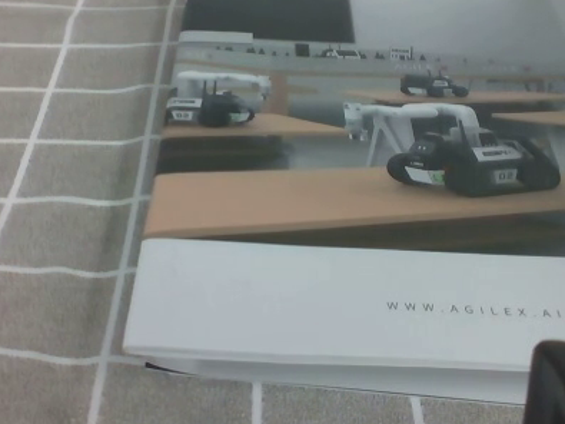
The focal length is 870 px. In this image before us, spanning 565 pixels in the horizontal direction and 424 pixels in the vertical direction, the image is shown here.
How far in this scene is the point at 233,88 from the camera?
0.34m

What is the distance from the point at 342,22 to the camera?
382 mm

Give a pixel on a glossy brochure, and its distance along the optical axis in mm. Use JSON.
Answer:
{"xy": [388, 153], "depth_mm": 309}

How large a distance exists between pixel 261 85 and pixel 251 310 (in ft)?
0.39

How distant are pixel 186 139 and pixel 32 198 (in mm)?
64

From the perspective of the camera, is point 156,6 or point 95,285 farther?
point 156,6

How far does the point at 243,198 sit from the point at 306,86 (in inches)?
2.82

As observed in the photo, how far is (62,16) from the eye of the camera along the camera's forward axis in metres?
0.43

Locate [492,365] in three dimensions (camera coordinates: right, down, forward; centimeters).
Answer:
(5.8, 4.3, 24.3)

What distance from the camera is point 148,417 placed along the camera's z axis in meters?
0.25

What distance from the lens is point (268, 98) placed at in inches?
13.25

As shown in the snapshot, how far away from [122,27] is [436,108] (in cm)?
17.0

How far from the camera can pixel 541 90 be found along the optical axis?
341mm

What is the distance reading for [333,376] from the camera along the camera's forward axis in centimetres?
25.9

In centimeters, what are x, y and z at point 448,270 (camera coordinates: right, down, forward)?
(5.1, 1.8, 26.7)

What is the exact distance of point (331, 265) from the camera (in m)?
0.27
